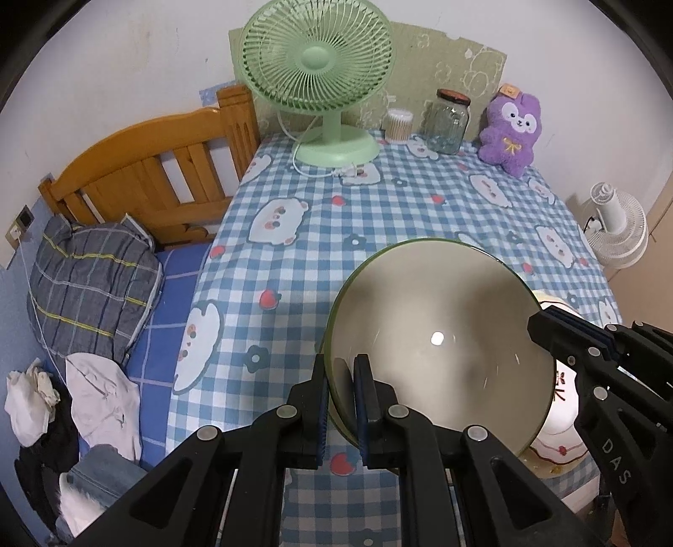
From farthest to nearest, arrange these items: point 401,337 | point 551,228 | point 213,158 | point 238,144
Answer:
point 213,158 → point 238,144 → point 551,228 → point 401,337

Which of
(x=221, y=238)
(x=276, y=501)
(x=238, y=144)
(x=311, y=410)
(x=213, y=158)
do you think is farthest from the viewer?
(x=213, y=158)

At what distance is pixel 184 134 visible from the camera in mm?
444

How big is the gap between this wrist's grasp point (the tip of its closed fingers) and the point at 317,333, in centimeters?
13.0

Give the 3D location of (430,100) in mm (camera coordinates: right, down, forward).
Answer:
(203, -433, 431)

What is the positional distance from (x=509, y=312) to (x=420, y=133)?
1.802 ft

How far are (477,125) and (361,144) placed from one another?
325 millimetres

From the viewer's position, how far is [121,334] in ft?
1.679

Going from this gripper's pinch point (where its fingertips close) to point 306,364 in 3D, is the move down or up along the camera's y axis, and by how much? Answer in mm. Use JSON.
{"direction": "down", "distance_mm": 33}

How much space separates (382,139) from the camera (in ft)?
1.592

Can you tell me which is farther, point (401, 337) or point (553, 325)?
point (401, 337)

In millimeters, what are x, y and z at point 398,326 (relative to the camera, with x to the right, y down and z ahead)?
(36, 20, 155)

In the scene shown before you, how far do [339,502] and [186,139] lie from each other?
726 mm

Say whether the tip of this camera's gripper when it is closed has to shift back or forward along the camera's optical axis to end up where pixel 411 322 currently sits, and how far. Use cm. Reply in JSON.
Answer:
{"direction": "forward", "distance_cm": 2.6}

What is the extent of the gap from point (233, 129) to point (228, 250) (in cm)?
35.3

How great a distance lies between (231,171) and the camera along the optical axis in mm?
577

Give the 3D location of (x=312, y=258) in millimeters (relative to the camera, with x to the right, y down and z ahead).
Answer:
(-33, -42, 307)

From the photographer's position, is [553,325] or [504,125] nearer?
[553,325]

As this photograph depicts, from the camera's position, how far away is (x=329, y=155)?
16.08 inches

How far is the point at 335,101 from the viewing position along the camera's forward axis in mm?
296

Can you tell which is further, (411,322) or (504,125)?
(504,125)

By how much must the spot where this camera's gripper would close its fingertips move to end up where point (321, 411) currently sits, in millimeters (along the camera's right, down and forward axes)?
(-6, 5, -48)

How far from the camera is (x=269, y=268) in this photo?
0.299m

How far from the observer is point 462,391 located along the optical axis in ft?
0.472

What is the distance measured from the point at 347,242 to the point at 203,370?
8.91 inches

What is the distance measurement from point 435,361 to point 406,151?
457 millimetres

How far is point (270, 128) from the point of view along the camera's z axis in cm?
50.1
